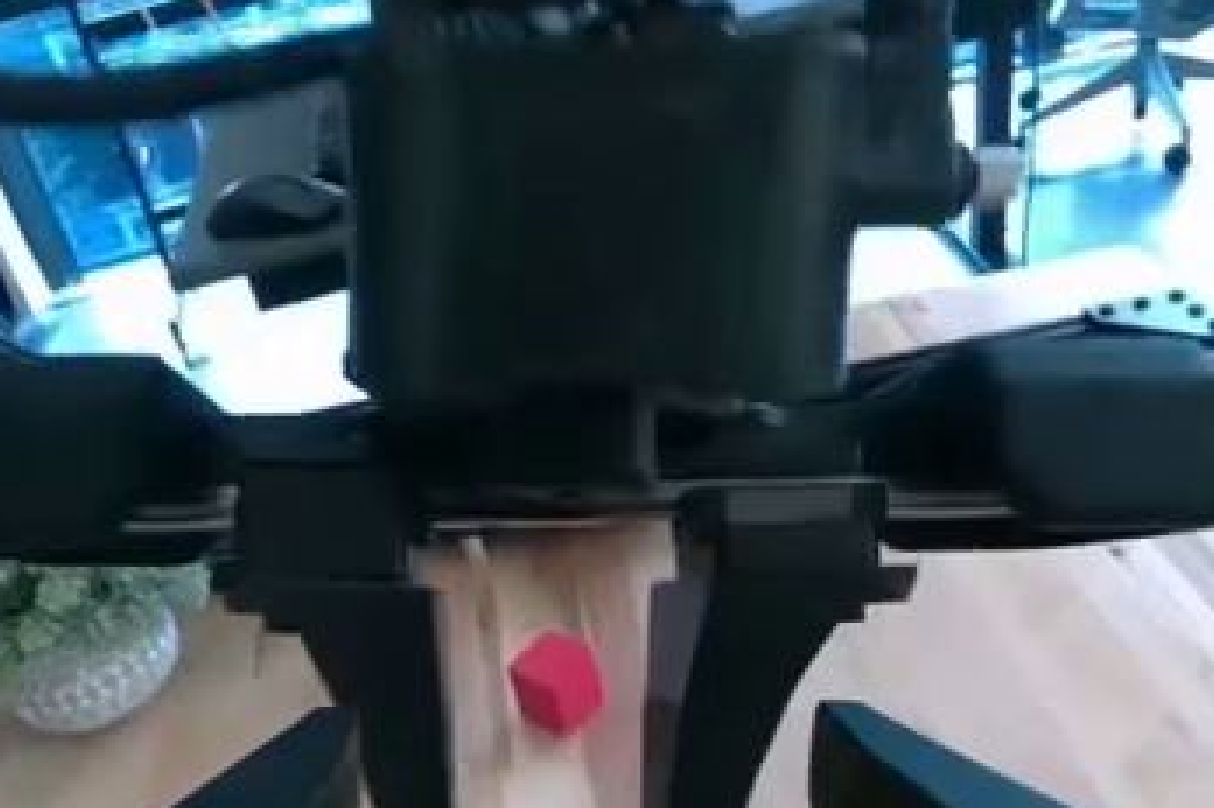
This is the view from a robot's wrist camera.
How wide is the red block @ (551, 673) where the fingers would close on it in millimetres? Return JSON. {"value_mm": 40}
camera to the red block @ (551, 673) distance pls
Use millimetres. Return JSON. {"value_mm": 513}
